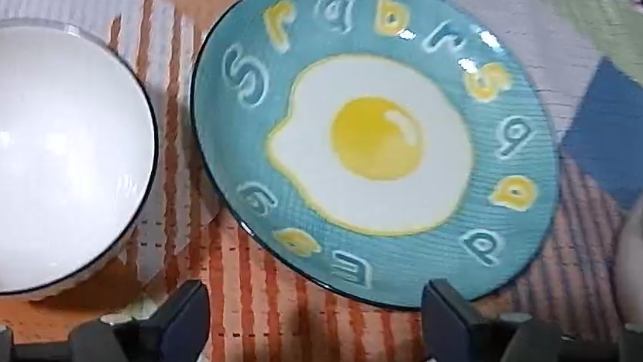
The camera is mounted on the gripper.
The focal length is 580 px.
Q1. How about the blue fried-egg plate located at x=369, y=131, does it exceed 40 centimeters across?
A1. no

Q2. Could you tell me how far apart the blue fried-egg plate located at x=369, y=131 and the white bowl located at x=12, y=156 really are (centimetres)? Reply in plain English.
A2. Around 17.8 centimeters.

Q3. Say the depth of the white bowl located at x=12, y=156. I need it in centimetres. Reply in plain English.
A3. Roughly 23.5 centimeters from the viewpoint.

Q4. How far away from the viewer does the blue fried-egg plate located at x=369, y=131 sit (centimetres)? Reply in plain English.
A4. Estimated at 30.2 centimeters.

